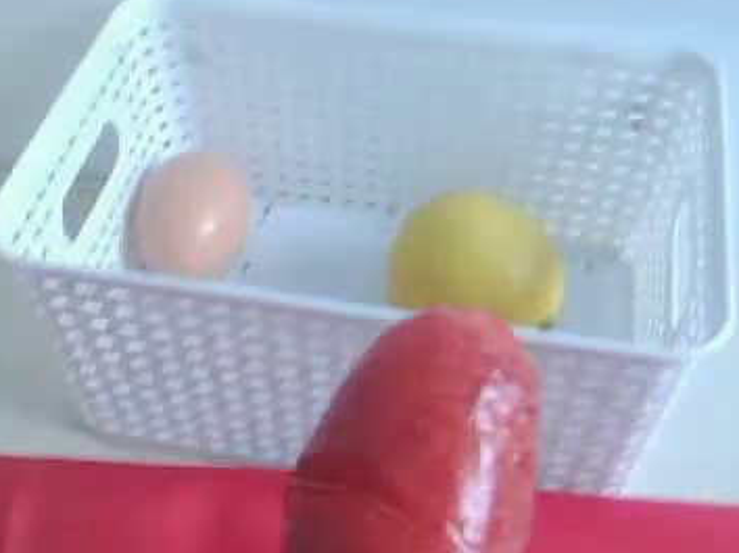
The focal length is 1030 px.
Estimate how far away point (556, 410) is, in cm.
29.5
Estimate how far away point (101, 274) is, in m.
0.287
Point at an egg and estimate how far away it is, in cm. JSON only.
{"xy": [193, 203], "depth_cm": 38.2}
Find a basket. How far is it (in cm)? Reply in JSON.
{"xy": [353, 117], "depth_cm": 39.9}
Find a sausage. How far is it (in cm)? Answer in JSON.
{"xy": [410, 493], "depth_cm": 9.9}
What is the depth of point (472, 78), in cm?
37.7
